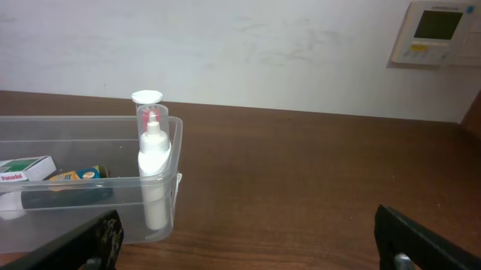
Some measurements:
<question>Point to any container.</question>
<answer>(175, 135)</answer>
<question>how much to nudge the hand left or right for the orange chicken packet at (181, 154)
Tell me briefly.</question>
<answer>This image doesn't seem to have an orange chicken packet in it.</answer>
